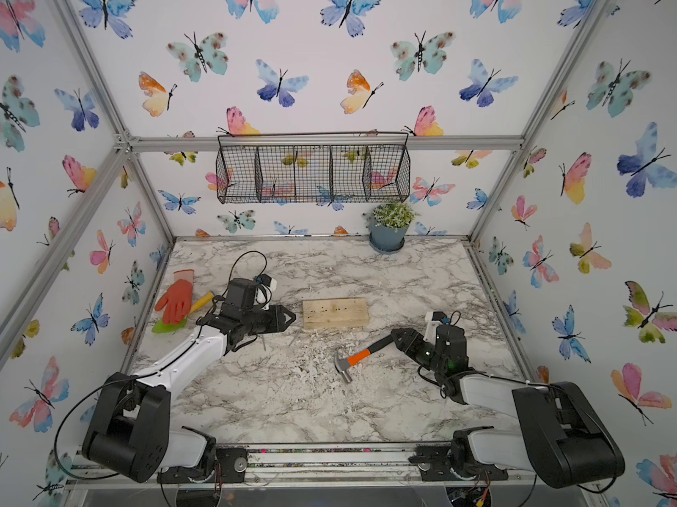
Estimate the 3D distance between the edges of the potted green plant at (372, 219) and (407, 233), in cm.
12.7
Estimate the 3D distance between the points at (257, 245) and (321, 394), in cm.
60.6
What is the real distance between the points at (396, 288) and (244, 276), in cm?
52.7
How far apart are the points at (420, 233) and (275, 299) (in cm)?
64.2
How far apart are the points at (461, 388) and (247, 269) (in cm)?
75.7
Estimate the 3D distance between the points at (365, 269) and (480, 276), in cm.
41.4
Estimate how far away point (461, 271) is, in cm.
113.3
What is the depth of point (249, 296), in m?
0.696
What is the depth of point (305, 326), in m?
0.975
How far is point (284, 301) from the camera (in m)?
1.054
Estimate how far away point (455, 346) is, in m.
0.703
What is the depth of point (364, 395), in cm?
86.2
